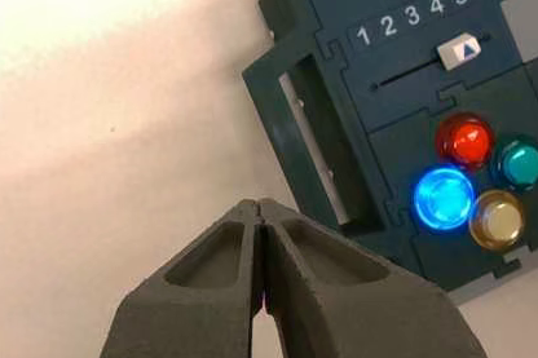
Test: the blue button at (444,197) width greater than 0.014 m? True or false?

true

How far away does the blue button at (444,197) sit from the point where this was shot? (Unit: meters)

0.300

